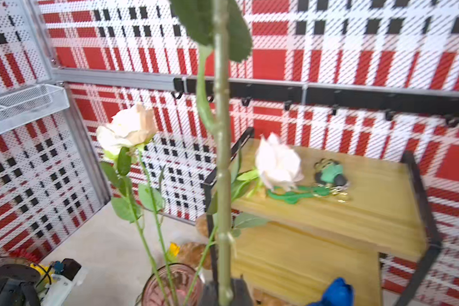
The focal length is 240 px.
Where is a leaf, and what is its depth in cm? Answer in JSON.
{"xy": [144, 189], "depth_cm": 41.5}
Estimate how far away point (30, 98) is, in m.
0.63
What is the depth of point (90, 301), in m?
0.61
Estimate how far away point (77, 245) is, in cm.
76.8
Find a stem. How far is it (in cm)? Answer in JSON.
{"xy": [173, 290], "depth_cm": 43.7}
